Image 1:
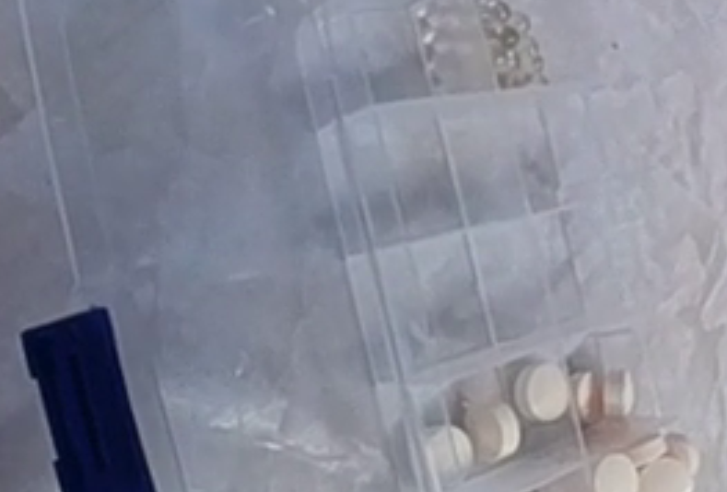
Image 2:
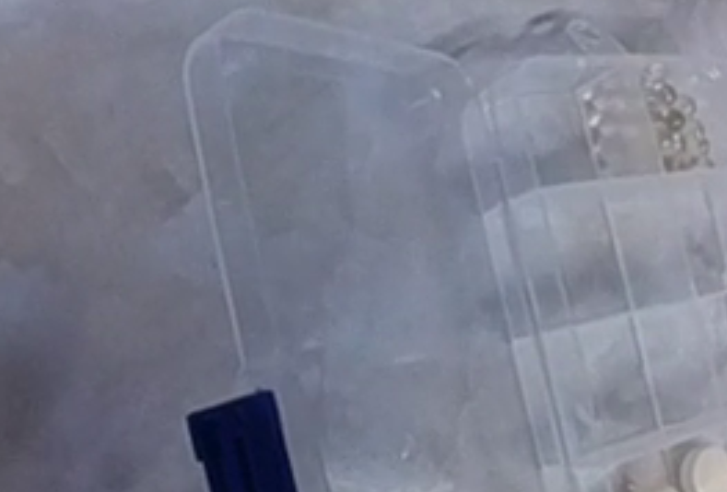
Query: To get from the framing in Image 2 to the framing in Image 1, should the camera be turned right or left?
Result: right
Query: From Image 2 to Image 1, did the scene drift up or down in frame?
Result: up
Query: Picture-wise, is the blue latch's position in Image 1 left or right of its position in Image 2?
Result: left
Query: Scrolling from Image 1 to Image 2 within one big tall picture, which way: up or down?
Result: up
